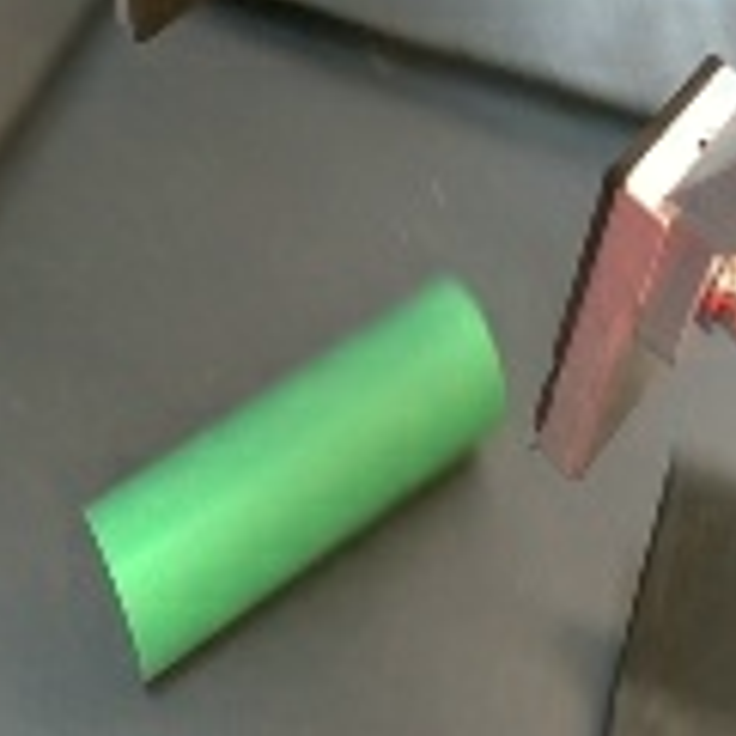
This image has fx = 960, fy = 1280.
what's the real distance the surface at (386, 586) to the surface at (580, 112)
About 149 millimeters.
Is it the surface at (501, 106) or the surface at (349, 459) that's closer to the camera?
The surface at (349, 459).
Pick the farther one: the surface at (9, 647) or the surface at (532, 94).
The surface at (532, 94).
